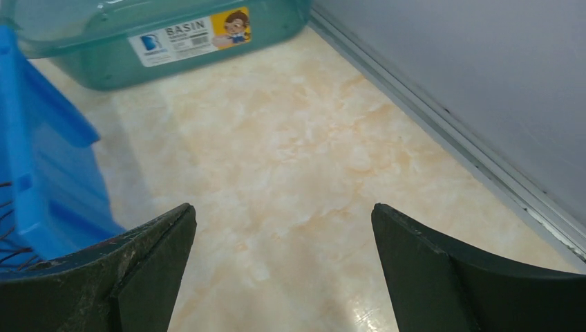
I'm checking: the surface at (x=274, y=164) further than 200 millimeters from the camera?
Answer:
Yes.
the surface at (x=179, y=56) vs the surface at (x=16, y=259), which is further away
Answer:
surface at (x=179, y=56)
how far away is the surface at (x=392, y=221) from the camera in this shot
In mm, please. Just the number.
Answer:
122
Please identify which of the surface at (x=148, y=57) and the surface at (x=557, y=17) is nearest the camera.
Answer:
surface at (x=557, y=17)
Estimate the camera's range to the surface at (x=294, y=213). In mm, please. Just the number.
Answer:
264
